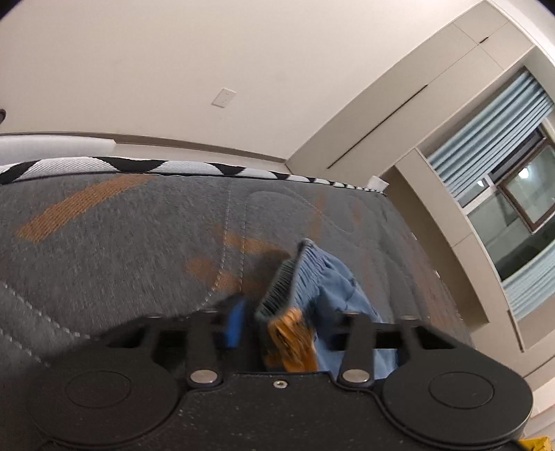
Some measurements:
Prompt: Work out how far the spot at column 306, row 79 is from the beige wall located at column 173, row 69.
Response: Somewhere around 29.9 in.

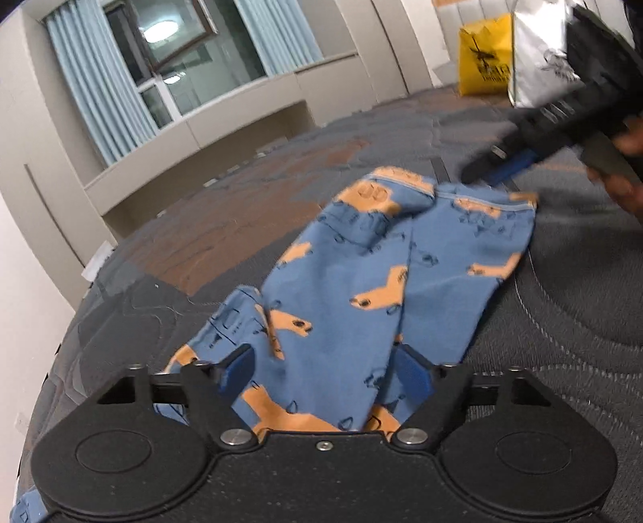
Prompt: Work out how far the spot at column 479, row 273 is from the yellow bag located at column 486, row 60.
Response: Somewhere around 33.8 in.

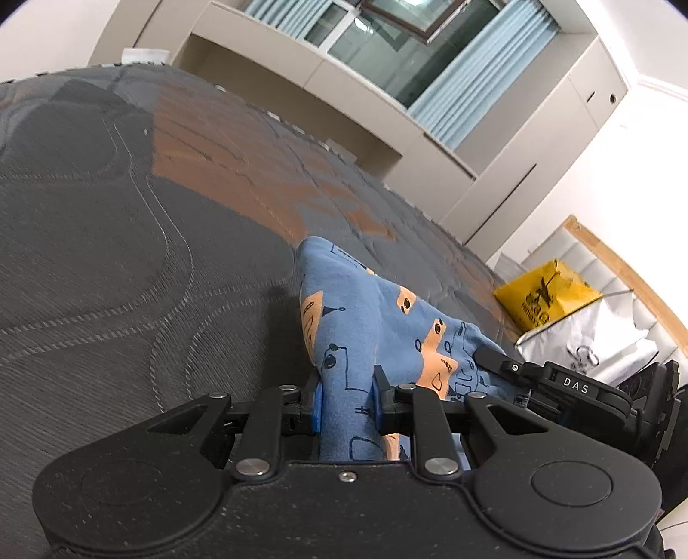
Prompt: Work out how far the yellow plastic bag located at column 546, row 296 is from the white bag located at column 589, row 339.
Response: Somewhere around 9.3 in.

